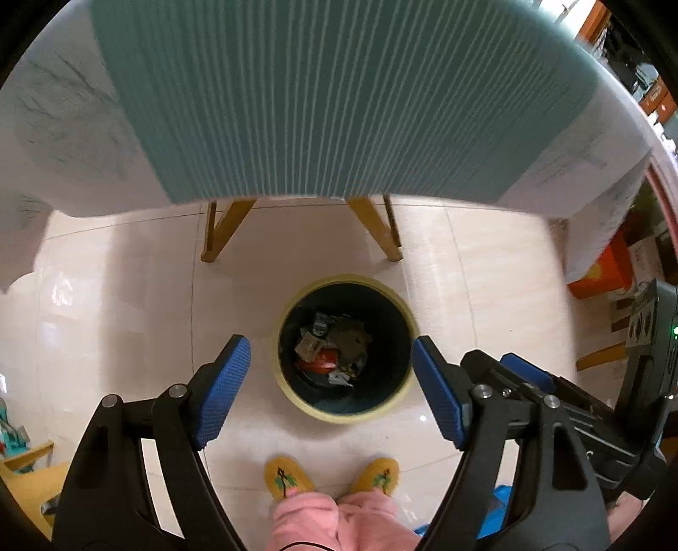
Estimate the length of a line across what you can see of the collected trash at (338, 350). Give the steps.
Real span ~ 16.5 cm
Edge pixels: (298, 341), (367, 357)
Span in pixels = sqrt((367 - 298)**2 + (357 - 341)**2) = 71 px
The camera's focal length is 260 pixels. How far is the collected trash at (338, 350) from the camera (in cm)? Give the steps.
Distance = focal length * real span / span in pixels = 260 * 16.5 / 71 = 60.4 cm
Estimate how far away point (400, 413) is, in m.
0.637
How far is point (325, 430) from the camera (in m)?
0.607
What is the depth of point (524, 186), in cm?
14.3
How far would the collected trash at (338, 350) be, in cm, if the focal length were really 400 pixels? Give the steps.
Distance = focal length * real span / span in pixels = 400 * 16.5 / 71 = 93.0 cm
